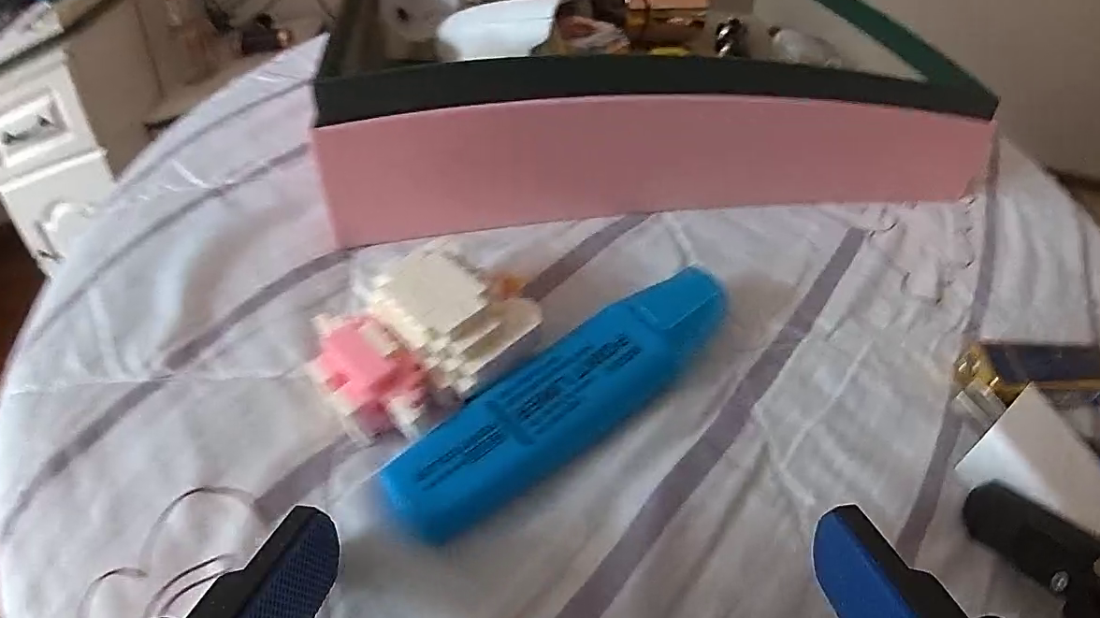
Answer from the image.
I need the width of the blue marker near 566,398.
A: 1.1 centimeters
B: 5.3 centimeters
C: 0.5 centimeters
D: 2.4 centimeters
D
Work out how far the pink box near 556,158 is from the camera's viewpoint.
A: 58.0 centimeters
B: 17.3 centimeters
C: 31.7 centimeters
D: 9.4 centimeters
B
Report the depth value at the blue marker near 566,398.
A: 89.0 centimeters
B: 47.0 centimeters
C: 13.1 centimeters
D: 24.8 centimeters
C
